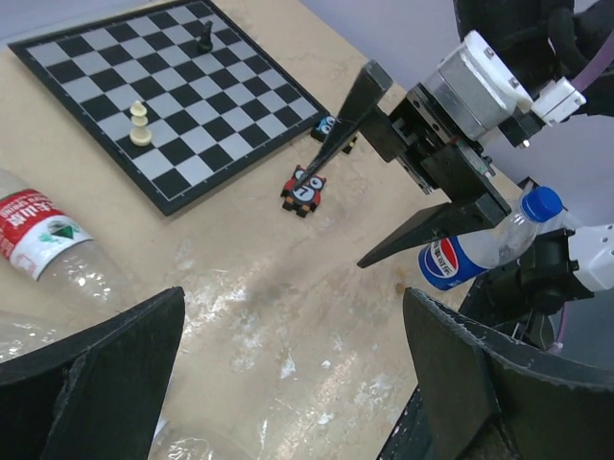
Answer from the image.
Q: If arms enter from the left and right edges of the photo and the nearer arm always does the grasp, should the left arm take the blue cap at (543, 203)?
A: no
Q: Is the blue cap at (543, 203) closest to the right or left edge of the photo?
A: right
